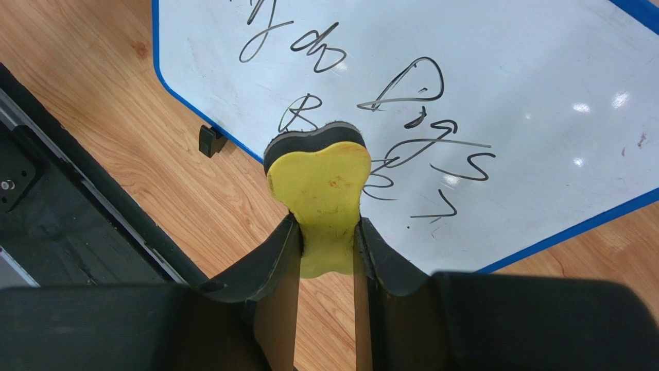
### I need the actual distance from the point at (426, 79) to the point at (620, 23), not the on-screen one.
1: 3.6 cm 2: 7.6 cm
2

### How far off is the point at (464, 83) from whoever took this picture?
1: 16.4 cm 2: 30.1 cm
1

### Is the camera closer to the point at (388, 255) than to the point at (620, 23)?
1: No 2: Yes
2

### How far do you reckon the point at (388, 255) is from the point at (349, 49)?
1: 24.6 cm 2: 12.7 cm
2

